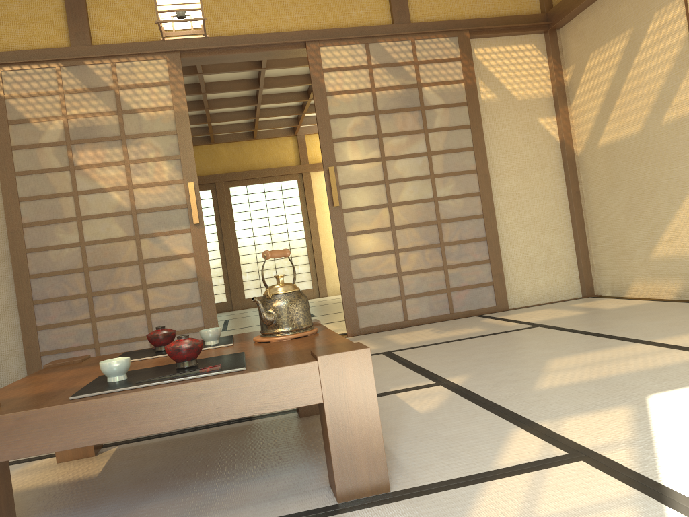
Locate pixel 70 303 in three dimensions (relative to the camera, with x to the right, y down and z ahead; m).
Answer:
(-1.92, 0.31, 4.18)

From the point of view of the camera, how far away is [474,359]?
291 centimetres

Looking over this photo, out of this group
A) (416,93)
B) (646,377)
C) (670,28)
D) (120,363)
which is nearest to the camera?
(120,363)

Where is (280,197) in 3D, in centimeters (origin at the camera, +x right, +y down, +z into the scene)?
(-113, -107, 1049)

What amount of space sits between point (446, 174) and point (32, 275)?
10.2 ft

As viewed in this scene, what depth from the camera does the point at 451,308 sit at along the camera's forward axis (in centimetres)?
467

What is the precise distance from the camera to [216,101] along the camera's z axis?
26.9ft

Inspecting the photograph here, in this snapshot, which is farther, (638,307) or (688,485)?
(638,307)

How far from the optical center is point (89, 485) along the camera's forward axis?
181 centimetres

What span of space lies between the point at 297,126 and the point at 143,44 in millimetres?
5681

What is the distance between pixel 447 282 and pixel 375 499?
133 inches

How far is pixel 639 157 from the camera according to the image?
4.22 m

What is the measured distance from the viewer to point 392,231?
15.1 feet

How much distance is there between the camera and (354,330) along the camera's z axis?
453cm

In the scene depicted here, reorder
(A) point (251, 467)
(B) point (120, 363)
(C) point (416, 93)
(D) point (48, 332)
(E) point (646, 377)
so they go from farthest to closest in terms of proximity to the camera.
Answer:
(C) point (416, 93) → (D) point (48, 332) → (E) point (646, 377) → (A) point (251, 467) → (B) point (120, 363)

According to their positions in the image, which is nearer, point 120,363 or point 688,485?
point 688,485

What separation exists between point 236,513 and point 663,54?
3876mm

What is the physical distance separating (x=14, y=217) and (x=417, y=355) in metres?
2.93

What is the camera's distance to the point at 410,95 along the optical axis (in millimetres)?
4670

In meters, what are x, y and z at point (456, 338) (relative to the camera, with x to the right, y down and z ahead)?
(0.69, 0.49, 3.67)

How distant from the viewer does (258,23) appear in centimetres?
458

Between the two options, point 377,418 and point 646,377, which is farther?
point 646,377

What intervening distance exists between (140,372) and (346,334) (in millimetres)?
3187
